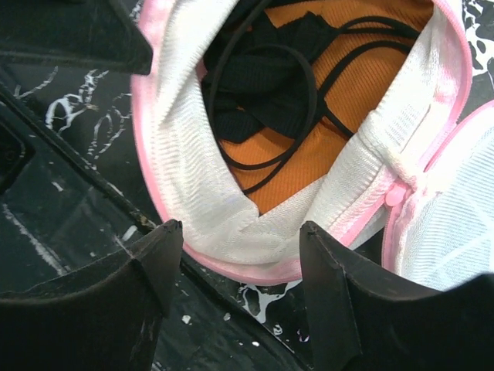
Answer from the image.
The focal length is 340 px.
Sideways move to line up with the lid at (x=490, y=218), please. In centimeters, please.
14.9 cm right.

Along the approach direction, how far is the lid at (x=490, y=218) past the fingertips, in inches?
Looks like 1.2 in.

